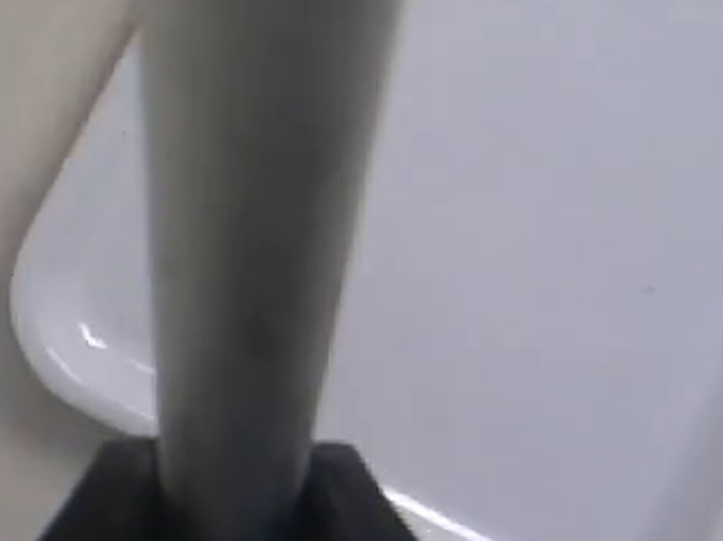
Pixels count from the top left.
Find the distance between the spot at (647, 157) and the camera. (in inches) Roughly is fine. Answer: 12 in.
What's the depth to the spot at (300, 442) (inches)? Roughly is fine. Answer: 4 in.
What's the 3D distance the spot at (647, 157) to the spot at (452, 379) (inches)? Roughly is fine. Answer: 3 in.
